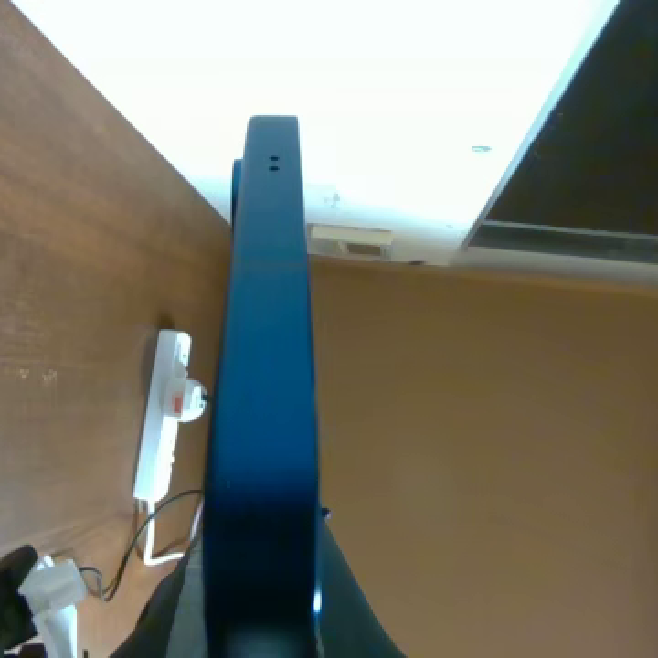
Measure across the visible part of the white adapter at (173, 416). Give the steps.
True size: about 20.7 cm
Opposite edges: (160, 498), (187, 334)
Size in the image = sqrt((187 - 160)^2 + (498 - 334)^2) = 166 px
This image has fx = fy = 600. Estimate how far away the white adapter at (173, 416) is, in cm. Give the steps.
Distance = focal length * true size / size in the image = 600 * 20.7 / 166 = 74.8 cm
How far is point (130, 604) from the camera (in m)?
0.740
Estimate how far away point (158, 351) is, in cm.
72.6
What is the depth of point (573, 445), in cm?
97.7
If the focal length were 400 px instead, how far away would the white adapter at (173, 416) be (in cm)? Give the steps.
Distance = focal length * true size / size in the image = 400 * 20.7 / 166 = 49.9 cm
